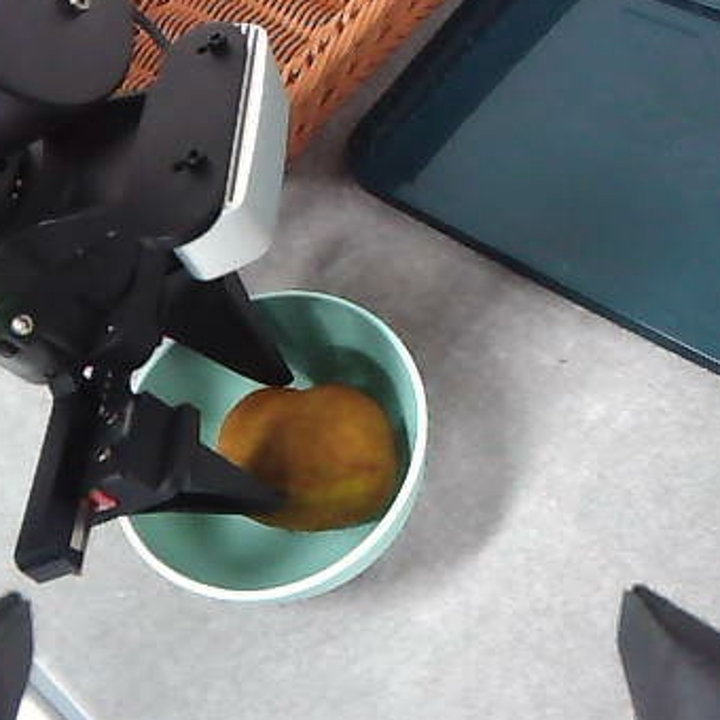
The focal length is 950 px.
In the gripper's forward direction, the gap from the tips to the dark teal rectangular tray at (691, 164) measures 30.3 cm.
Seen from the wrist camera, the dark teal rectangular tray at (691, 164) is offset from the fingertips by 15.2 cm right.
